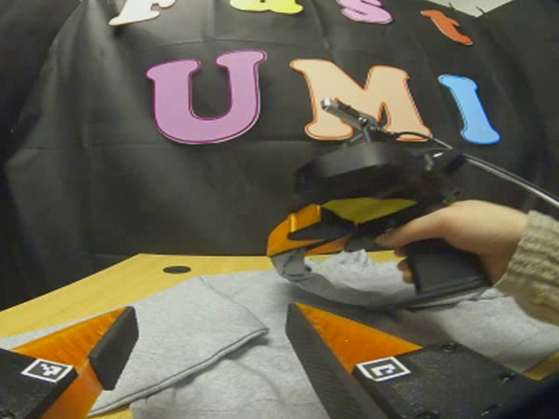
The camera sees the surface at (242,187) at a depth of 0.746 meters.
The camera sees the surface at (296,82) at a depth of 0.743 meters.
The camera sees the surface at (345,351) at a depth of 0.102 meters.
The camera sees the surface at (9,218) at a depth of 0.577 meters.
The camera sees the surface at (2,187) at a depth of 0.548 meters.
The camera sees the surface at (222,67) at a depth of 0.717 meters.
